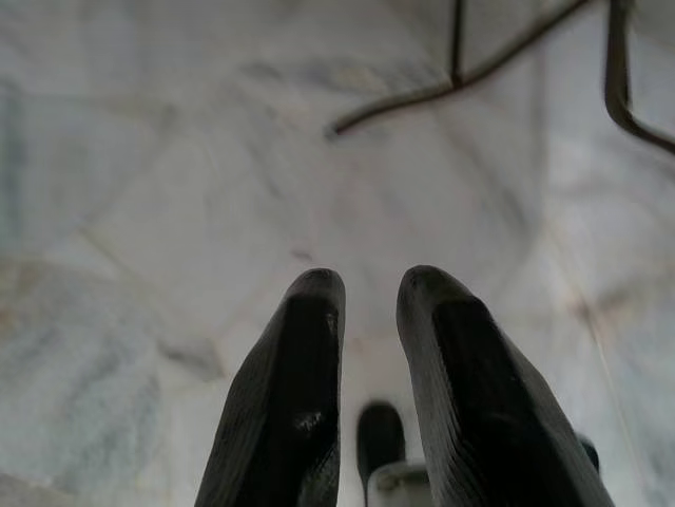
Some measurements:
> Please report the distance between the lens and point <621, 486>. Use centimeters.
61.5 cm.
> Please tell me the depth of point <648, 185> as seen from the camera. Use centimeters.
It's about 78.6 cm away.
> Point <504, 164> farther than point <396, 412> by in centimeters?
Close to 15.5 cm.
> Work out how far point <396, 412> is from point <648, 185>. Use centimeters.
Estimated: 62.2 cm.
